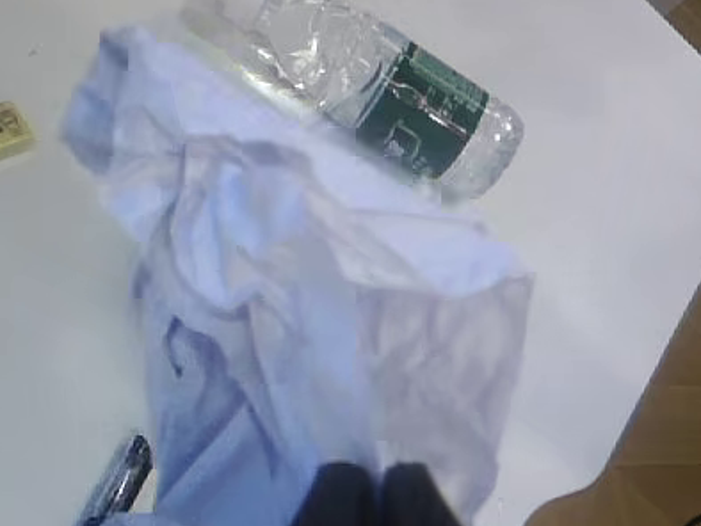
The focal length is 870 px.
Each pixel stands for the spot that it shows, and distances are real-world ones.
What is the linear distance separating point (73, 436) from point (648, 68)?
513 mm

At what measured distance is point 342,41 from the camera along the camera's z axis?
0.48 metres

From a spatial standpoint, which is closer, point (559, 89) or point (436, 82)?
point (436, 82)

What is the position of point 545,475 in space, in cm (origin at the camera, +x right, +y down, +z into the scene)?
(10.5, 11.4, 46.6)

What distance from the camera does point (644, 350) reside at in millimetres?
541

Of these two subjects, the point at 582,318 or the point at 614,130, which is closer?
the point at 582,318

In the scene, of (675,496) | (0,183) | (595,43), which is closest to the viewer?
(0,183)

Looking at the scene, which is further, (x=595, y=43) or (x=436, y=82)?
(x=595, y=43)

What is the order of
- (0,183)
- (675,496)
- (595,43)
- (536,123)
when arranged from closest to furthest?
(0,183)
(536,123)
(595,43)
(675,496)

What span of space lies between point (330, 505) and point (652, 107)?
24.16 inches

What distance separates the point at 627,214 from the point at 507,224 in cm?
10.6

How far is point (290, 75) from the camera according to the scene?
504mm

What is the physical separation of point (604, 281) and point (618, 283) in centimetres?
1.2

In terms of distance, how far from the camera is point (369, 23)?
48.1 cm

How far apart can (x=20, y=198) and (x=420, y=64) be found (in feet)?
0.70

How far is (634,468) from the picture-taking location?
56.23 inches

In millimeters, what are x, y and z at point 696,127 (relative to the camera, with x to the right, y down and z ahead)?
(262, -103, 670)

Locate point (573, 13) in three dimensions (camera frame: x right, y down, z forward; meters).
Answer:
(0.167, -0.186, 0.663)

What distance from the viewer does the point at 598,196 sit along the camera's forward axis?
58.4 centimetres

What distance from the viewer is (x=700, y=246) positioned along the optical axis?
61.1 cm

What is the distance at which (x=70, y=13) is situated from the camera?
458 mm

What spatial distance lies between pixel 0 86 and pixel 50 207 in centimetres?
6.6

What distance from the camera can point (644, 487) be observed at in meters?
1.42
